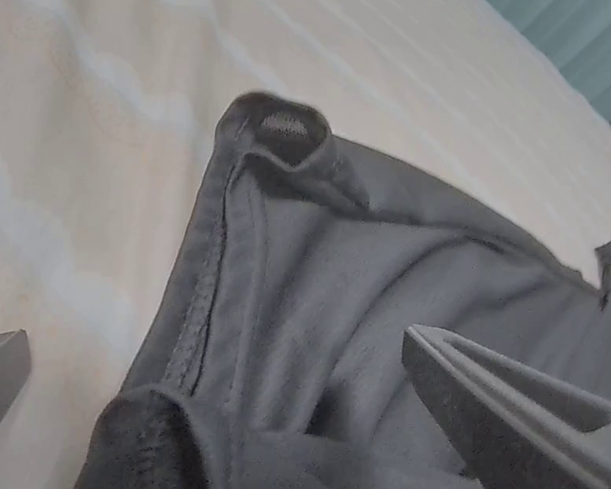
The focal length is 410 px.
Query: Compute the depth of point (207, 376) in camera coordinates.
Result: Around 11.5 centimetres.
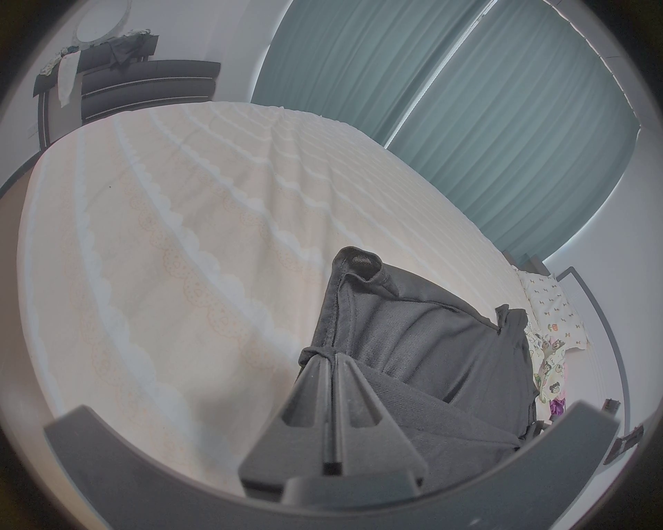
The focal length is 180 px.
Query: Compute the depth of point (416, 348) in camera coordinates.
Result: Around 15.4 centimetres.
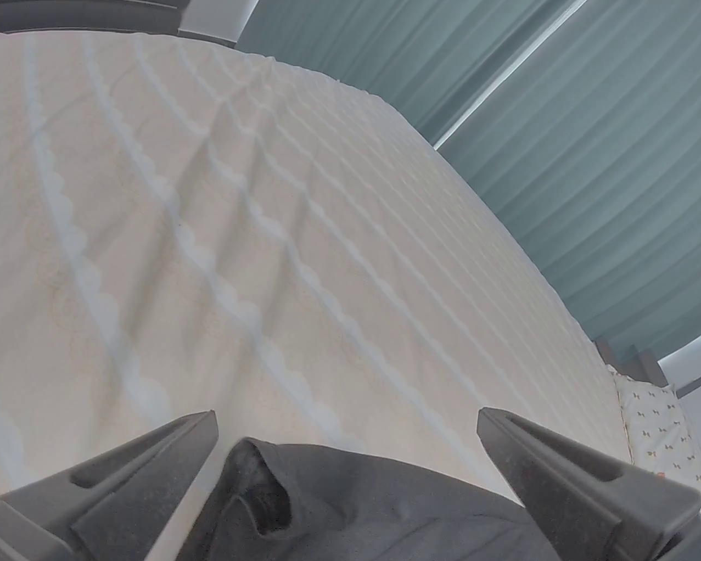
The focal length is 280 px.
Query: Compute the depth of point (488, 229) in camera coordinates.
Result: Around 81.5 centimetres.
